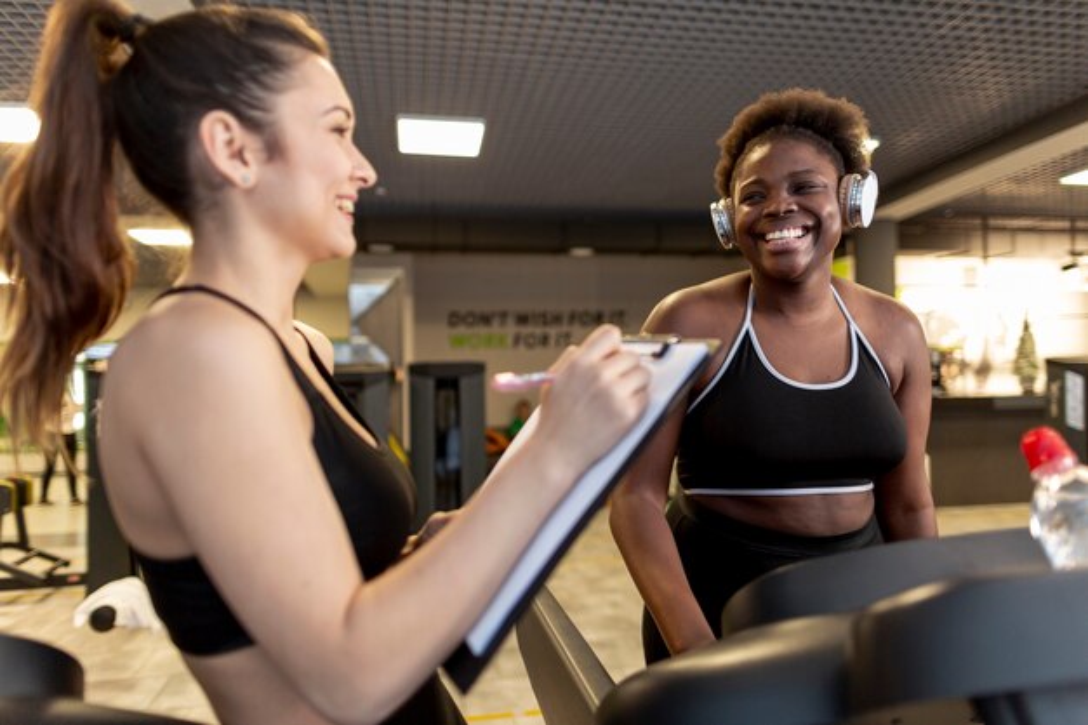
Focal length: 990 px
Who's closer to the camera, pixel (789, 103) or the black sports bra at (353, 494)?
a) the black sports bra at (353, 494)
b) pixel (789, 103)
a)
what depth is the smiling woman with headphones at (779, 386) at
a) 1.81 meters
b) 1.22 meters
b)
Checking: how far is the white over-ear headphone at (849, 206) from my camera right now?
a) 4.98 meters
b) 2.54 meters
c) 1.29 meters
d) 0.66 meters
c)
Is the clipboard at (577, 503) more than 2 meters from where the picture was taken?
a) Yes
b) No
b)
